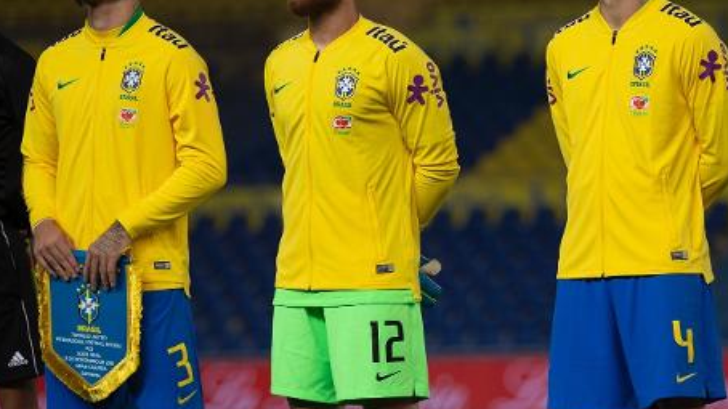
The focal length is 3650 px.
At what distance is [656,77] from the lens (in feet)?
40.1

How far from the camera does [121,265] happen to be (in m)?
12.8

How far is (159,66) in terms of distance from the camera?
42.6 feet

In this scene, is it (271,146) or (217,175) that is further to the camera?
(271,146)

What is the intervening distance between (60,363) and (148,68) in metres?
1.09

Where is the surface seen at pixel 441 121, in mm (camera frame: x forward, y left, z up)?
(12942, -276, 296)

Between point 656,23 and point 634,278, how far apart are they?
2.97 ft

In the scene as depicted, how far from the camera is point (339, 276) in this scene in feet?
41.6

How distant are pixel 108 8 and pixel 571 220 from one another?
2.00m

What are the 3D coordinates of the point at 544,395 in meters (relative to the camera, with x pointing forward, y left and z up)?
(31.79, -1.57, -1.66)

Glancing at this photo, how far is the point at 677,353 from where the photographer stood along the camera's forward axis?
471 inches

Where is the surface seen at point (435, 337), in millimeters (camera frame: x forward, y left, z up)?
(36559, -715, -1333)

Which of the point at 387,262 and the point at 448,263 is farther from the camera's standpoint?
the point at 448,263

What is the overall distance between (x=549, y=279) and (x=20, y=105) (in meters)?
24.2

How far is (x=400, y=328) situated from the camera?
12650mm

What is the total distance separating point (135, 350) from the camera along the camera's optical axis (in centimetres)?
1265

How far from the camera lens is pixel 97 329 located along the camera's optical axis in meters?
12.7

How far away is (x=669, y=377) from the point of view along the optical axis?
11921 mm

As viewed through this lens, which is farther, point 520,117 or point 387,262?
point 520,117

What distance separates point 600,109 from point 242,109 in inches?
1255

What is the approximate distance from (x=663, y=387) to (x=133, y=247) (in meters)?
2.09
